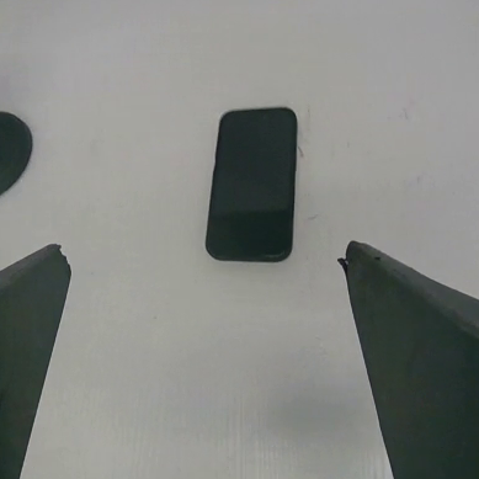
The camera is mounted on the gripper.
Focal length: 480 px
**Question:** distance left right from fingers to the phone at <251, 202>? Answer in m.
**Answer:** 0.038 m right

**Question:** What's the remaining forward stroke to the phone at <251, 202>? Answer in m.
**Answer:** Approx. 0.188 m

